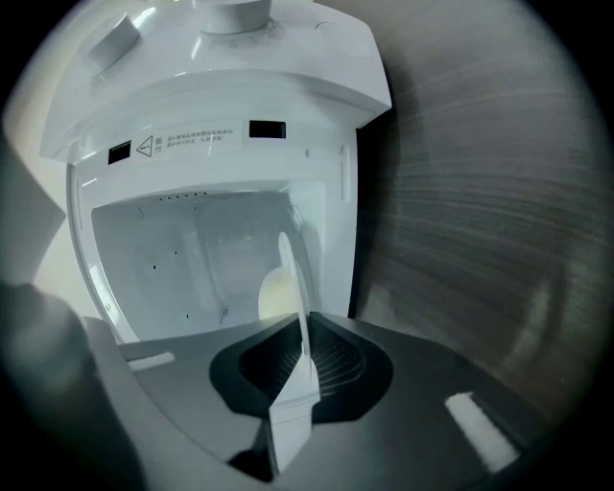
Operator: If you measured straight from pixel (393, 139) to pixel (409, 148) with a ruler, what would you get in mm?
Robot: ~15 millimetres
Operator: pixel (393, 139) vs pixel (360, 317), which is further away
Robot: pixel (360, 317)
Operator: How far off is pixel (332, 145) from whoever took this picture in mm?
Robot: ~85 millimetres
